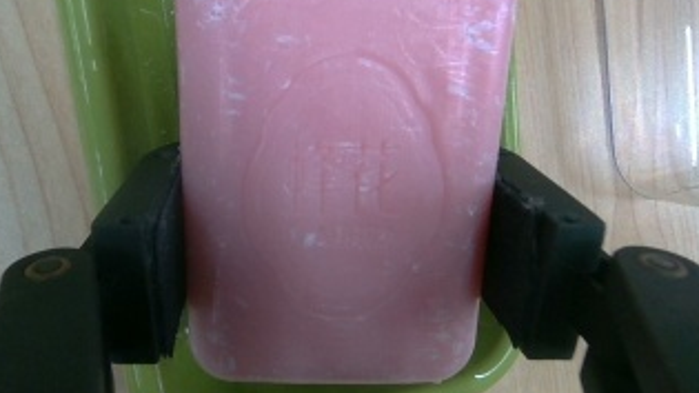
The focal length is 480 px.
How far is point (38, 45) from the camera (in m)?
0.117
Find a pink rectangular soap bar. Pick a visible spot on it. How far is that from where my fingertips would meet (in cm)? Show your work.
Where the fingertips would meet: pixel (336, 189), depth ≈ 11.2 cm
Pink rectangular soap bar: pixel (340, 152), depth ≈ 6.8 cm
Ahead = object depth − fingertip depth = 6.8 − 11.2 = -4.4 cm
Right of the fingertips ≈ -0.3 cm
Down from the fingertips ≈ -0.8 cm
Distance = √(ahead² + right² + down²) = √((-4.4)² + (-0.3)² + (-0.8)²) = 4.5 cm
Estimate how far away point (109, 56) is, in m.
0.091
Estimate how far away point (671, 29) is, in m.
0.162
